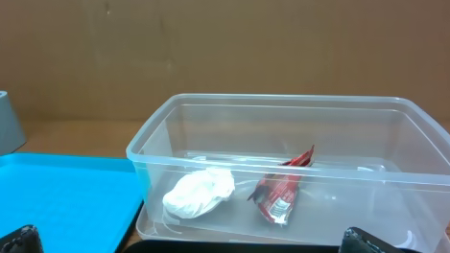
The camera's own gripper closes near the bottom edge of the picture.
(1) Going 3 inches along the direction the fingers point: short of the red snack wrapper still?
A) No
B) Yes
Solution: B
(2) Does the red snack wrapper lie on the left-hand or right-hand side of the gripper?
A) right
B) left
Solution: A
